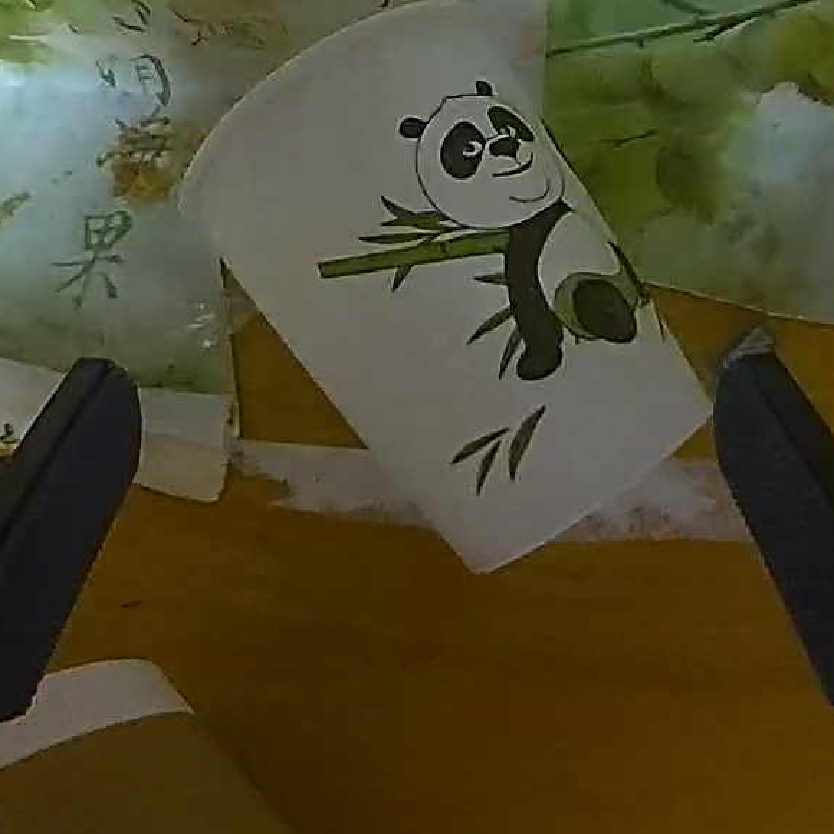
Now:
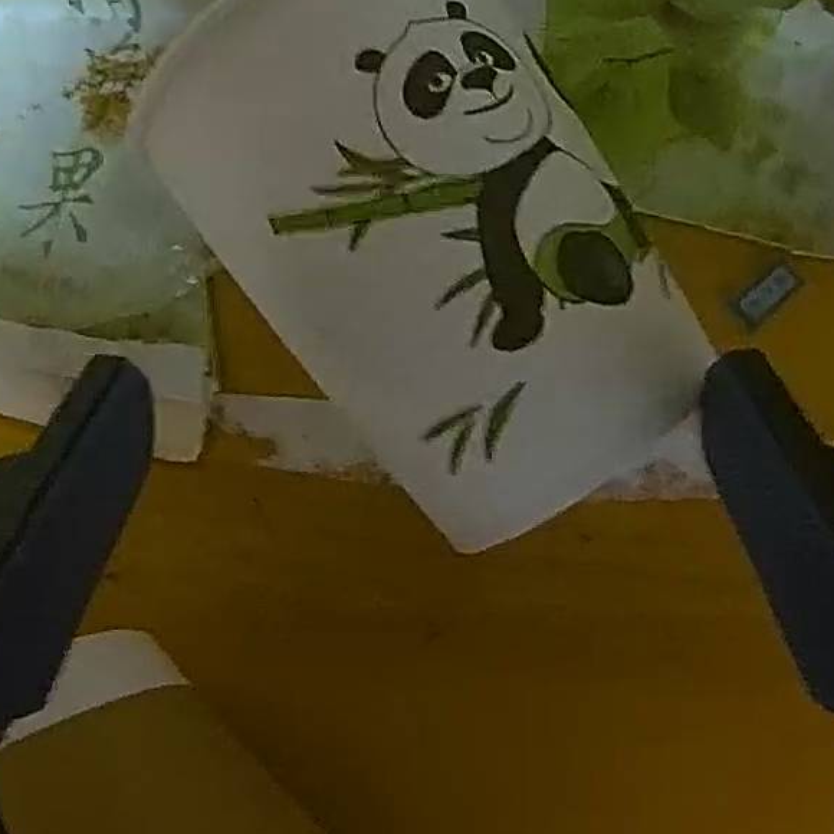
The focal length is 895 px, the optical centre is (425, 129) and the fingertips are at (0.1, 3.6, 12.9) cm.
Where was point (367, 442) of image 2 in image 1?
[388, 477]
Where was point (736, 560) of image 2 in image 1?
[745, 571]
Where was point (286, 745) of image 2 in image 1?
[285, 766]
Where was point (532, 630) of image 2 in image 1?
[525, 659]
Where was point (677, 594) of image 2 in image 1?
[660, 626]
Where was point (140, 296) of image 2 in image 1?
[166, 349]
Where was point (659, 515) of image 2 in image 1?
[646, 553]
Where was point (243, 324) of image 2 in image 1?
[268, 374]
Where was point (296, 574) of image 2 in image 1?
[304, 606]
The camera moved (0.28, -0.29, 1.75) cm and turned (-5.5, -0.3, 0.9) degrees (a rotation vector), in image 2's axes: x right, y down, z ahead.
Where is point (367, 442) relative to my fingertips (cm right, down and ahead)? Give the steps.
In image 1: (388, 477)
Lens distortion: too large to triangulate
Depth ≈ 12.0 cm
Right of the camera ≈ -0.8 cm
Down from the camera ≈ 4.4 cm
From the fingertips = (right, down, depth) − fingertips = (-0.8, 4.4, 12.0) − (0.1, 3.6, 12.9) = (-0.9, 0.8, -0.9) cm
Between the fingers? yes
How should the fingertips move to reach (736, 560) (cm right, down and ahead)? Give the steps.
In image 1: (745, 571)
Lens distortion: too large to triangulate
Depth ≈ 14.6 cm
Right of the camera ≈ 5.8 cm
Down from the camera ≈ 8.0 cm
From the fingertips = (right, down, depth) − fingertips = (5.8, 8.0, 14.6) − (0.1, 3.6, 12.9) = (5.7, 4.4, 1.7) cm
Between the fingers? no
